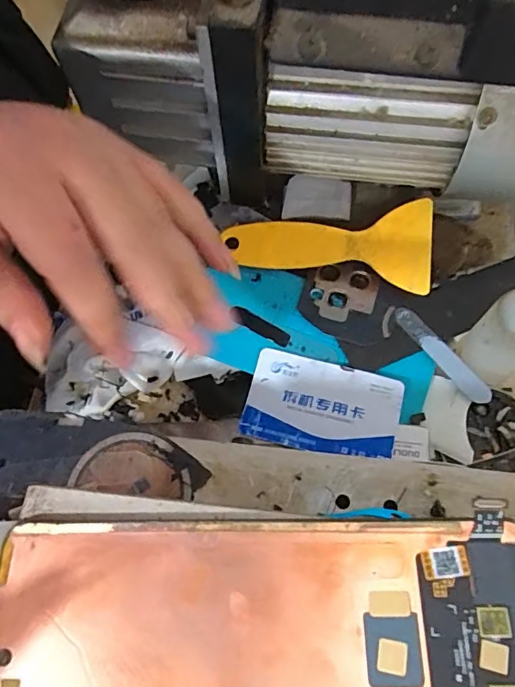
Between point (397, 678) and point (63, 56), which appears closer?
point (397, 678)

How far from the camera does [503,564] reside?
14.7cm

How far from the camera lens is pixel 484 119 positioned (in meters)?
0.245

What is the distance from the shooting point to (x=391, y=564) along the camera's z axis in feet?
0.484

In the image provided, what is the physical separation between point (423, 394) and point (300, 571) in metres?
0.171

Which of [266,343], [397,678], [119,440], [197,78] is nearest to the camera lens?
[397,678]

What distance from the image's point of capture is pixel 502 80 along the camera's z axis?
0.767 ft

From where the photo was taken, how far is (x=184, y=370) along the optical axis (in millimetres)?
302

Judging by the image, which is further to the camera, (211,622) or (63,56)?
(63,56)

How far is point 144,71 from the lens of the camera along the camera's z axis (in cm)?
24.9

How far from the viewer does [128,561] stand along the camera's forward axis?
150 mm

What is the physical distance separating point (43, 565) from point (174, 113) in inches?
8.96

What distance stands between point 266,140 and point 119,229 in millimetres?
122

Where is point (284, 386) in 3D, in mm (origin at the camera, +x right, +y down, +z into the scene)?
(16, 25, 290)

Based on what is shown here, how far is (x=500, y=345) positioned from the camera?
0.263 meters

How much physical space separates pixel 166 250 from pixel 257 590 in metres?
0.131

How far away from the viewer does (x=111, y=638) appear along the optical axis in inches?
5.63

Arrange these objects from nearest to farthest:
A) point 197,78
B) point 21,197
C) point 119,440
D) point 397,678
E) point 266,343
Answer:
point 397,678
point 21,197
point 119,440
point 197,78
point 266,343

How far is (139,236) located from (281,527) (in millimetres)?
122

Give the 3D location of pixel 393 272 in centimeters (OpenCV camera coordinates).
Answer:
(8.2, -4.3, 29.8)

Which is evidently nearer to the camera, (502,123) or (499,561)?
(499,561)

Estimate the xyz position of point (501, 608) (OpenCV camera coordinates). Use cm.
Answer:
(7.0, 7.6, 14.2)

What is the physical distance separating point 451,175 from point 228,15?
0.146m
